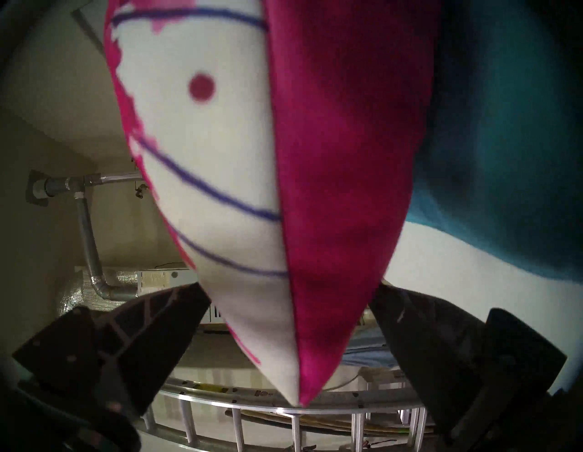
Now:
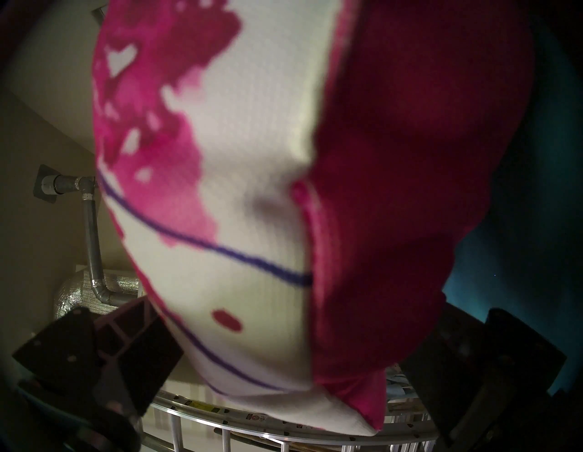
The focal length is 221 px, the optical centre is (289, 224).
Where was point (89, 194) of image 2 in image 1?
[80, 193]
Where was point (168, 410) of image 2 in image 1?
[178, 396]
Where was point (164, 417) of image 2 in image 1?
[175, 404]
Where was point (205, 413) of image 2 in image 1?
[215, 395]
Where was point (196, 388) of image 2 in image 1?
[204, 371]
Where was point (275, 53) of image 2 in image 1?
out of view
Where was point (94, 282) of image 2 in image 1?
[93, 279]
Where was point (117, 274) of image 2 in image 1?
[115, 269]
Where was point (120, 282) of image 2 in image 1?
[120, 276]
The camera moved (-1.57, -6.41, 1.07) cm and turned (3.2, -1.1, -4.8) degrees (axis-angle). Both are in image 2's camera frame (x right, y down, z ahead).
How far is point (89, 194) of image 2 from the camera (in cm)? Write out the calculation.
In image 1: (80, 193)
Lens distortion: too large to triangulate
Depth by eye ≈ 143.6 cm
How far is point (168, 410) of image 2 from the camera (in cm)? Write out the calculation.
In image 1: (178, 396)
Lens distortion: too large to triangulate
Depth by eye ≈ 94.3 cm
